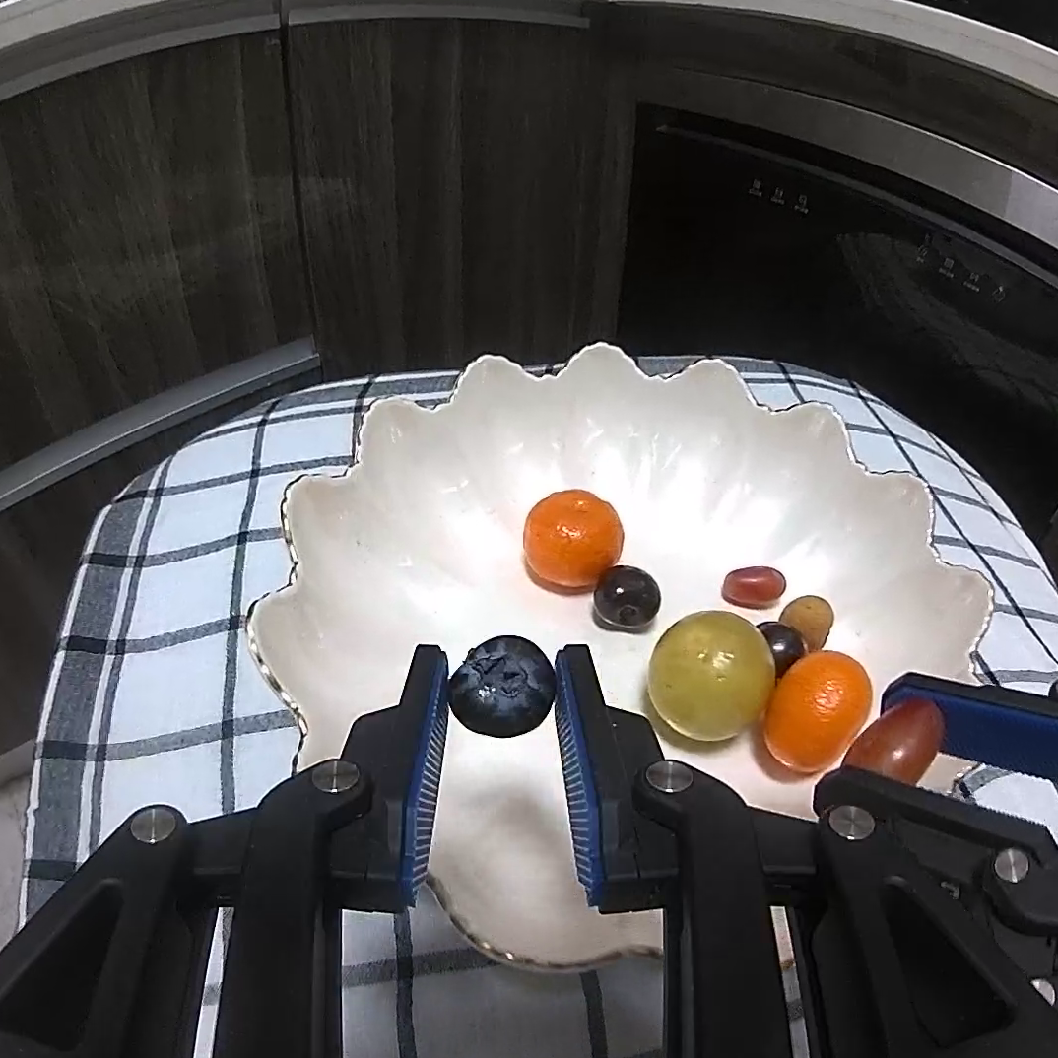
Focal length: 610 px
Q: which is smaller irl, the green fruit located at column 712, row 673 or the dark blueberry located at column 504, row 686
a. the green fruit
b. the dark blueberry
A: b
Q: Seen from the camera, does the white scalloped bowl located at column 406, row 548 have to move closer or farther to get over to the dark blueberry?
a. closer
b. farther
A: a
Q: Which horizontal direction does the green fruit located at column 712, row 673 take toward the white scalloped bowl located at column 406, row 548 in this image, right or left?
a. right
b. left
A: b
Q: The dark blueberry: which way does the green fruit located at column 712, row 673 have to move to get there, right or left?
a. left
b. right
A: a
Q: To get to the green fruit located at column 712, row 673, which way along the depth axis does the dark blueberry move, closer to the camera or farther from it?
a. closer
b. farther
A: b
